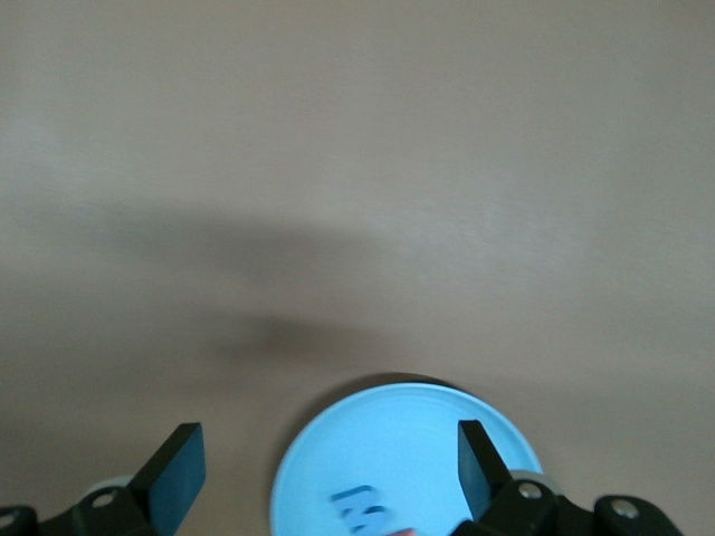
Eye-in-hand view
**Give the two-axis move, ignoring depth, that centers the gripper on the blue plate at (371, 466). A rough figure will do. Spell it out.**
twenty-one millimetres to the right; one hundred six millimetres down

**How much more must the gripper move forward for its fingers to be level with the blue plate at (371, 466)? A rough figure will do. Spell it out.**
one hundred forty-eight millimetres

